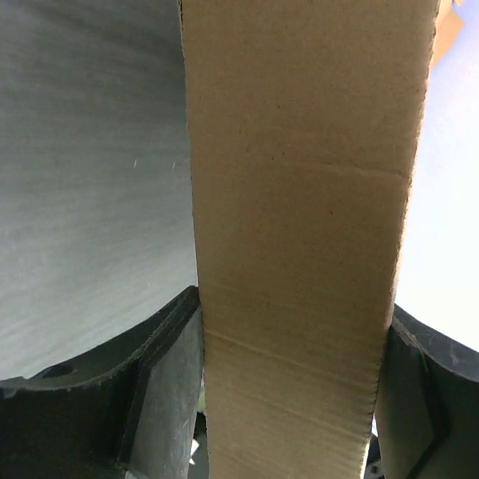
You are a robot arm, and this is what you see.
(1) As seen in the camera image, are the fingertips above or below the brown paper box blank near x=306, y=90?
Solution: below
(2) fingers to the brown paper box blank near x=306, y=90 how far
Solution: 85 millimetres
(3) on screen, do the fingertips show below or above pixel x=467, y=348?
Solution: above
